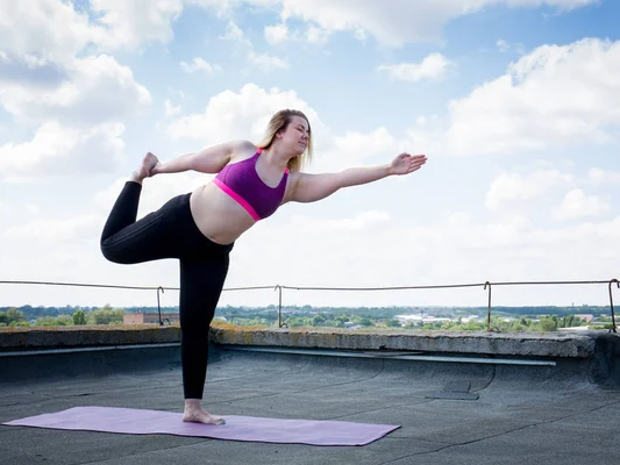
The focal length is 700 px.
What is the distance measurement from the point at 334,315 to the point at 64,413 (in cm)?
412

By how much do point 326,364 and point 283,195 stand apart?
3.38m

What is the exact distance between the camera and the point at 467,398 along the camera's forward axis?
18.2 feet

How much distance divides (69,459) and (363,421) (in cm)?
186

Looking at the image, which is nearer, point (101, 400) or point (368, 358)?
point (101, 400)

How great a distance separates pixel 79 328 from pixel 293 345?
2361mm

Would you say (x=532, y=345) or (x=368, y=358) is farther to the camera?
(x=368, y=358)

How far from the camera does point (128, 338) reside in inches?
313

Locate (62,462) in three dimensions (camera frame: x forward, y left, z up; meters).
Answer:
(3.30, 1.17, -1.08)

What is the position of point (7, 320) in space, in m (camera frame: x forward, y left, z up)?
(7.64, 3.29, -0.96)

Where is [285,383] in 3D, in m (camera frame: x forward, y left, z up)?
(6.63, 0.23, -1.43)

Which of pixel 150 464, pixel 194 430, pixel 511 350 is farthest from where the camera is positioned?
pixel 511 350

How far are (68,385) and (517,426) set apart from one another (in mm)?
4284

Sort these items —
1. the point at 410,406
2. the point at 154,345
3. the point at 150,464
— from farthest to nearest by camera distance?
the point at 154,345 > the point at 410,406 > the point at 150,464

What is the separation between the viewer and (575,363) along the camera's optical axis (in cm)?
579

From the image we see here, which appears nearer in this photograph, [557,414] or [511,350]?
[557,414]

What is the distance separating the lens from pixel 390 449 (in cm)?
350

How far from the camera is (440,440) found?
148 inches

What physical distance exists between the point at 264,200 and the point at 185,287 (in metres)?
0.82

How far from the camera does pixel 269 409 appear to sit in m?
5.03

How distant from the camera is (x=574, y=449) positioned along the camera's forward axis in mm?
3520

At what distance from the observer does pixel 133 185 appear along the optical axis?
4.59m

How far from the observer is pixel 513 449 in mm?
3523
